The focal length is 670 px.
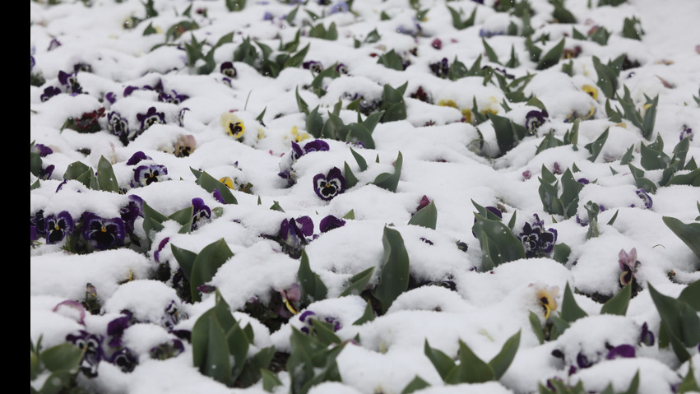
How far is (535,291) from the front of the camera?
1722 mm

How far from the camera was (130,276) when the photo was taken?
191 centimetres

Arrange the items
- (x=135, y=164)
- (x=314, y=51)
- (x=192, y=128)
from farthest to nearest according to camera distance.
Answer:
(x=314, y=51), (x=192, y=128), (x=135, y=164)

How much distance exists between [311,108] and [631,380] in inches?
87.2

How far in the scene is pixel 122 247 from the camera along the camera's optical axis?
204cm

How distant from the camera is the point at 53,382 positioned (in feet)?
4.65

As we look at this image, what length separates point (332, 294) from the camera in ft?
6.06

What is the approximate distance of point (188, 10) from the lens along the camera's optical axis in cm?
475

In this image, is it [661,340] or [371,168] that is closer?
[661,340]

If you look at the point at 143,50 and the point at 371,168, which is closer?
the point at 371,168

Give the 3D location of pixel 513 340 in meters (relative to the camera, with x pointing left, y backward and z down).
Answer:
(-0.36, -1.43, 0.31)

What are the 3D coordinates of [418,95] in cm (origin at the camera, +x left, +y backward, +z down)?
(-35, -344, -53)

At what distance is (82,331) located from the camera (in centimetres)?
155

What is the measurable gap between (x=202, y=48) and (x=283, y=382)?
9.80ft

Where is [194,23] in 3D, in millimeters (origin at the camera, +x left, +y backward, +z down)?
(1064, -4601, -1189)

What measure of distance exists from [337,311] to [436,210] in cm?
61

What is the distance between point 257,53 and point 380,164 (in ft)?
5.62

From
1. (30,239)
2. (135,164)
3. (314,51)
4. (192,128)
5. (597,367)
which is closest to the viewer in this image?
(597,367)

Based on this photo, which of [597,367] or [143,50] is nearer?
[597,367]

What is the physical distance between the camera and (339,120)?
115 inches

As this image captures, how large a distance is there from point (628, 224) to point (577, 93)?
52.6 inches

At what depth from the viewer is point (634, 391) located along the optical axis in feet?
4.30

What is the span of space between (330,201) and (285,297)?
2.31 ft
